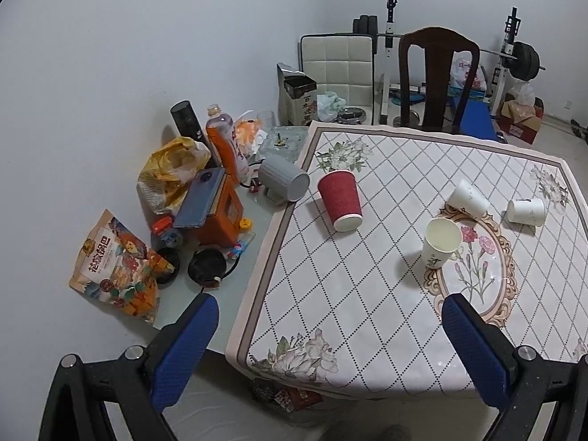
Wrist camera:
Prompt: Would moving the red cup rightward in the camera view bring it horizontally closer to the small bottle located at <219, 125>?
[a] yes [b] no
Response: b

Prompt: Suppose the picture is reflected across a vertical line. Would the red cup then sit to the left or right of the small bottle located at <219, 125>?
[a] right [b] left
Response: b

